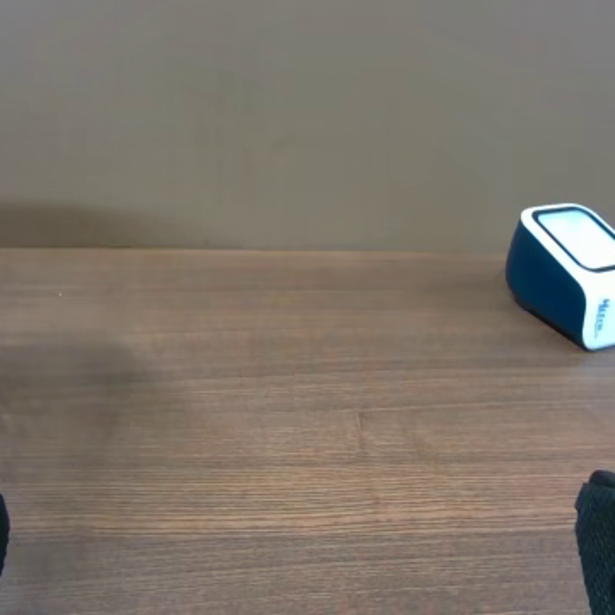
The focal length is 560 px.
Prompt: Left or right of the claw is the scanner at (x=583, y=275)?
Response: right

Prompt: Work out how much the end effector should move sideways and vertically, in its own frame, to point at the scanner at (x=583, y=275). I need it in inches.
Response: right by 9.2 in and down by 4.0 in

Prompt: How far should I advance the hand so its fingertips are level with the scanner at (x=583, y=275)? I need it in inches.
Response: about 13.6 in

